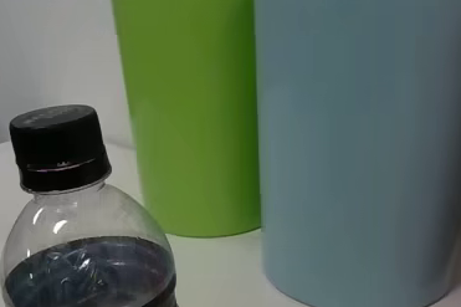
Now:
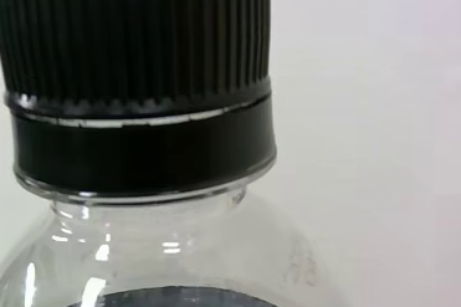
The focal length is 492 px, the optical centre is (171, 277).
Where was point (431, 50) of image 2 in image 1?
out of view
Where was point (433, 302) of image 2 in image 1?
out of view
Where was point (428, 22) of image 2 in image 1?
out of view
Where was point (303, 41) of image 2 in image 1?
out of view
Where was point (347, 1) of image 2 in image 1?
out of view
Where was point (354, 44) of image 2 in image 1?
out of view
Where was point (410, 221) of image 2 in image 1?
out of view
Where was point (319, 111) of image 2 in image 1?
out of view
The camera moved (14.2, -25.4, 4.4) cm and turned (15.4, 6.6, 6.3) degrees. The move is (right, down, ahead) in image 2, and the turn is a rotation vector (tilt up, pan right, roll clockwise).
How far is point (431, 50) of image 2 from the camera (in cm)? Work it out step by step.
Match in image 1: out of view, so can't triangulate
Depth ~ 19.8 cm
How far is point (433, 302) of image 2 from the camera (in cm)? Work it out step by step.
Match in image 1: out of view, so can't triangulate
Depth ~ 22.8 cm
